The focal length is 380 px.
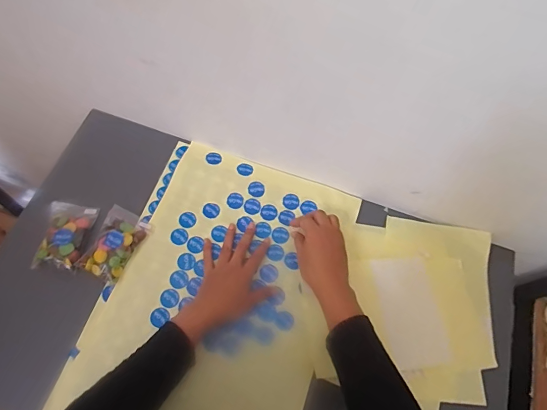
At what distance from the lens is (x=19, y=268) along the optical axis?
23.96 inches

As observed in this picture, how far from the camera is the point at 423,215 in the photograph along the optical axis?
64.6 centimetres

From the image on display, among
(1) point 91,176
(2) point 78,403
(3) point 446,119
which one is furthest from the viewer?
(1) point 91,176

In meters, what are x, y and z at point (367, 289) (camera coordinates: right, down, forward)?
(0.141, 0.129, 0.599)

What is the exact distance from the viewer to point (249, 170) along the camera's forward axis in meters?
0.671

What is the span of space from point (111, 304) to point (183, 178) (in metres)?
0.240

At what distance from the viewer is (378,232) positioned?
0.642 meters

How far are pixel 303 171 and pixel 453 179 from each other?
0.752 ft

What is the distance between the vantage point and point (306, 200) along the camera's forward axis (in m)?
0.657

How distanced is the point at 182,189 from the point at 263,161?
5.85 inches

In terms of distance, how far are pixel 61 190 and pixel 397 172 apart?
57.1 cm

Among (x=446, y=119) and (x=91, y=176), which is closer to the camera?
(x=446, y=119)

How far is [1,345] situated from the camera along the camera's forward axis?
2.000 feet

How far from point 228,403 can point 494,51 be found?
586 mm

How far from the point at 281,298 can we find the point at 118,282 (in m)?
0.253

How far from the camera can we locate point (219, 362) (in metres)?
0.536

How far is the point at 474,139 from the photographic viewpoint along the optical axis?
0.568m

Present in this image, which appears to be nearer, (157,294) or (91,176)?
(157,294)

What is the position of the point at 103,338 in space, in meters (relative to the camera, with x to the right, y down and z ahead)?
(-0.249, 0.195, 0.534)

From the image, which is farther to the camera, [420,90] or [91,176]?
[91,176]

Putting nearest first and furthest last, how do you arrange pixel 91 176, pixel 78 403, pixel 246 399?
pixel 78 403 < pixel 246 399 < pixel 91 176

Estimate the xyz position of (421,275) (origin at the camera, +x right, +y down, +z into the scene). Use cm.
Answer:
(22.6, 10.9, 61.4)

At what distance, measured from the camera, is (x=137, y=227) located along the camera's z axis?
0.602 meters
